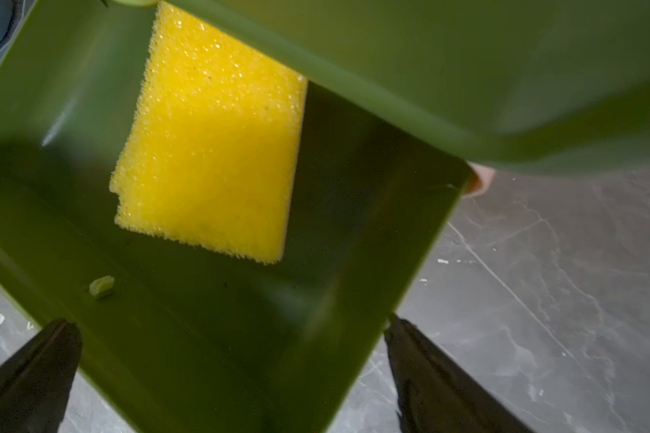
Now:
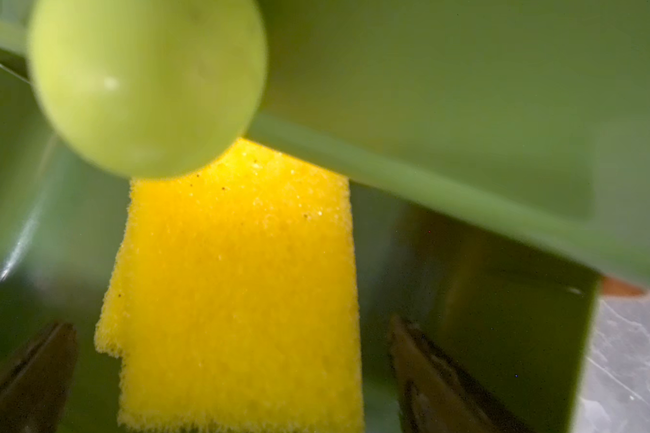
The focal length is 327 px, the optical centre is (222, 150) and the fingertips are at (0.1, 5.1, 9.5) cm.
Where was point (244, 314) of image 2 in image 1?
[209, 166]
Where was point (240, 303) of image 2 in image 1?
[207, 158]
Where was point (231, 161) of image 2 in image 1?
[219, 59]
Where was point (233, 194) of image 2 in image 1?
[216, 83]
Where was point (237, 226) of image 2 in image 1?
[215, 106]
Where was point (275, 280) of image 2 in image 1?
[234, 146]
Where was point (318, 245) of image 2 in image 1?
[270, 127]
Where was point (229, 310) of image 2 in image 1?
[198, 161]
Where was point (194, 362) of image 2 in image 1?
[170, 191]
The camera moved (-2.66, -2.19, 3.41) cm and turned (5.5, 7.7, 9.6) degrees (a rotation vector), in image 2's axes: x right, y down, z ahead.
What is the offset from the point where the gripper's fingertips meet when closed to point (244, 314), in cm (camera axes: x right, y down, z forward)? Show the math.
Same point in image 1: (209, 166)
Lens distortion: small, but non-square pixels can throw off triangulation
Depth by eye ≈ 9.3 cm
Right of the camera ≈ 0.6 cm
Down from the camera ≈ 4.3 cm
From the fingertips = (right, down, depth) − fingertips = (0.6, 4.3, 9.3) − (0.1, 5.1, 9.5) = (0.5, -0.8, -0.2) cm
Between the fingers? yes
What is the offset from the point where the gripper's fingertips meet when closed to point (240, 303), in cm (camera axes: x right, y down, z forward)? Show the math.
Same point in image 1: (207, 158)
Lens distortion: small, but non-square pixels can throw off triangulation
Depth by eye ≈ 9.4 cm
Right of the camera ≈ 0.5 cm
Down from the camera ≈ 4.1 cm
From the fingertips = (right, down, depth) − fingertips = (0.5, 4.1, 9.4) − (0.1, 5.1, 9.5) = (0.4, -1.0, -0.1) cm
Between the fingers? yes
